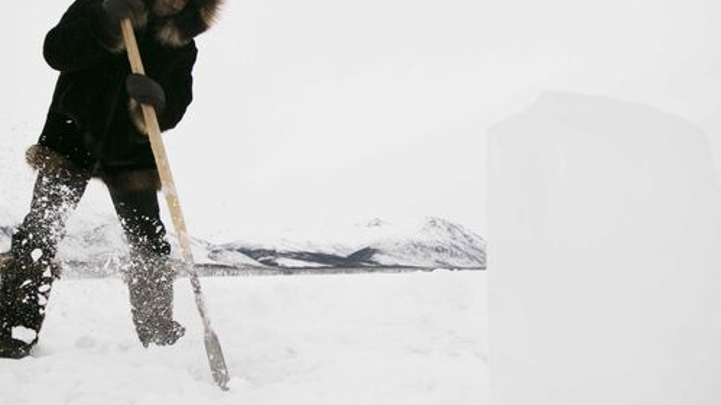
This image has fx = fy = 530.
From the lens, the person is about 7.1 feet away.
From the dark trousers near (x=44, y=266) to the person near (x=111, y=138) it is 1.8 feet.
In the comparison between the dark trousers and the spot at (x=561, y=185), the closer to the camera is the spot at (x=561, y=185).
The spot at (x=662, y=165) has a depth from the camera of 3.6 feet.
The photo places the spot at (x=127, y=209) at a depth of 7.4 feet.
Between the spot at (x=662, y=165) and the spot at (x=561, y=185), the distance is 0.8 feet.
